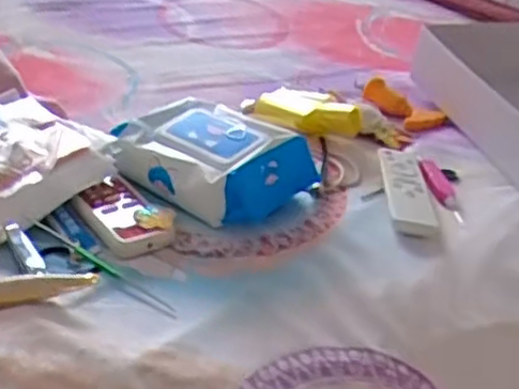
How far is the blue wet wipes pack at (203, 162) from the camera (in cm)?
66.0
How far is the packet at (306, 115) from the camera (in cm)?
77.1
